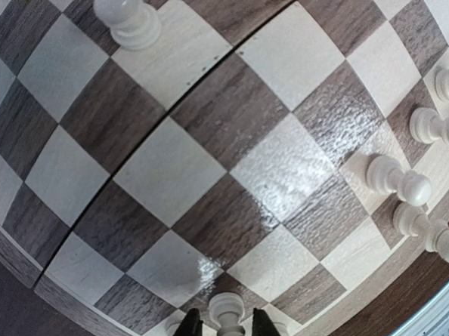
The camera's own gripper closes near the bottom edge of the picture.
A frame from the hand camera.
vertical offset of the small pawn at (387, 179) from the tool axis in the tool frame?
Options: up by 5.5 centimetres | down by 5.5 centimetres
up by 5.5 centimetres
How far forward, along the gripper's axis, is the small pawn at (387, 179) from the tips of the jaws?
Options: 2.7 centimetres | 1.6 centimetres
1.6 centimetres
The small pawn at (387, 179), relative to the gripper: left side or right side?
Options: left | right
right
